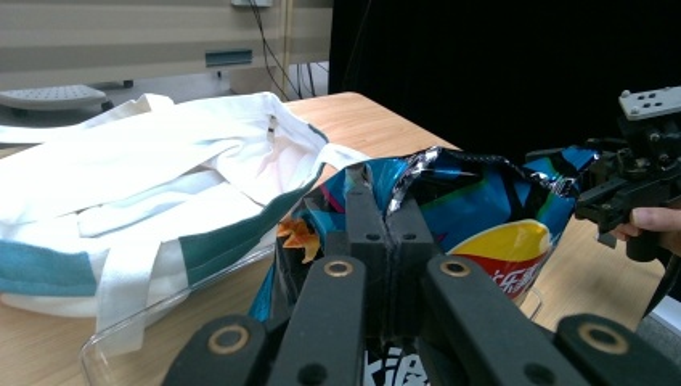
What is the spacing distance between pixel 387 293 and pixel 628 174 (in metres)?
0.326

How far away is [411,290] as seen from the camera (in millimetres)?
83

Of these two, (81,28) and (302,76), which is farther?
(302,76)

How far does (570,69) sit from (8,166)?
1.306 m

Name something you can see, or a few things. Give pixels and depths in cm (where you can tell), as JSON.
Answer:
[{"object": "blue crisp bag", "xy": [482, 209], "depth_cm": 11.9}, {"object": "white tote bag", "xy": [121, 177], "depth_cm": 36.4}, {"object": "clear plastic tray", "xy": [121, 341]}]

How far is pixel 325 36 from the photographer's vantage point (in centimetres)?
170.2

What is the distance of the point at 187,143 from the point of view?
0.392m

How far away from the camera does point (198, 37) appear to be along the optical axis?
1.382 meters

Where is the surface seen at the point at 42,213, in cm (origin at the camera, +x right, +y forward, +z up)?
(-27.3, 31.6, -1.8)

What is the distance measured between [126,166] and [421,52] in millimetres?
1328

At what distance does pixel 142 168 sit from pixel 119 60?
1.179 m

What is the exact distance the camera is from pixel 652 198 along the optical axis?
0.951 feet

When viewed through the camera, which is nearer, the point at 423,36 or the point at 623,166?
the point at 623,166

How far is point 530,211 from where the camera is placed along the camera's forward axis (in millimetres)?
119

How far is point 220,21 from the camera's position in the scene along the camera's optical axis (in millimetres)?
1393

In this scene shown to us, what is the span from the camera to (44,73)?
1.173 metres

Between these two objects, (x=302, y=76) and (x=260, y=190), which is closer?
(x=260, y=190)

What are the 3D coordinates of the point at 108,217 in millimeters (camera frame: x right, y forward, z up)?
(-230, 342, -24)
